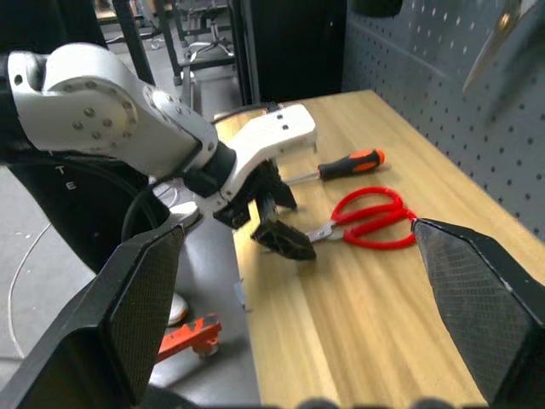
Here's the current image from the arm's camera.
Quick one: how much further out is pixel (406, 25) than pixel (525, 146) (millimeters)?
Roughly 174 mm.

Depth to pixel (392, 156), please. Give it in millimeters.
Roughly 450 mm.

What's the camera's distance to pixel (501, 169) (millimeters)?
Roughly 354 mm.

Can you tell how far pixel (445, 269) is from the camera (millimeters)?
Roughly 87 mm.

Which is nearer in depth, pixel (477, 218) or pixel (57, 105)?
Pixel (57, 105).

